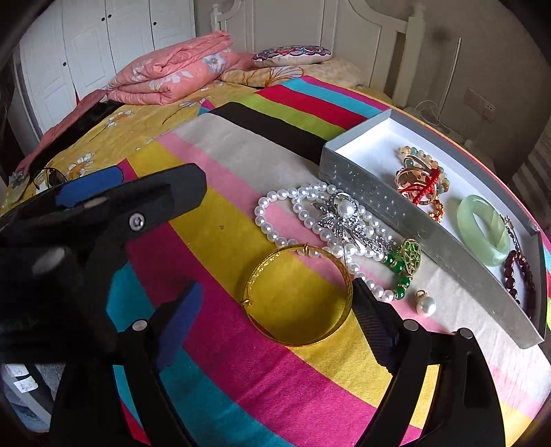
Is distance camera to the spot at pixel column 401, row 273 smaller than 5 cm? No.
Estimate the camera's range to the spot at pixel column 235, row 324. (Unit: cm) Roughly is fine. It's roughly 11 cm from the lens.
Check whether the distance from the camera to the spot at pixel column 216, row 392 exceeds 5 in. No.
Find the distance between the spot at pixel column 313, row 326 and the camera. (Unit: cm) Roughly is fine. It's about 11 cm away.
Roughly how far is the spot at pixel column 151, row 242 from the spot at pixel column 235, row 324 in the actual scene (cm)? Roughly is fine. 9 cm or so.
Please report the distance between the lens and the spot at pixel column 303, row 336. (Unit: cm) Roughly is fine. Somewhere near 10 cm.
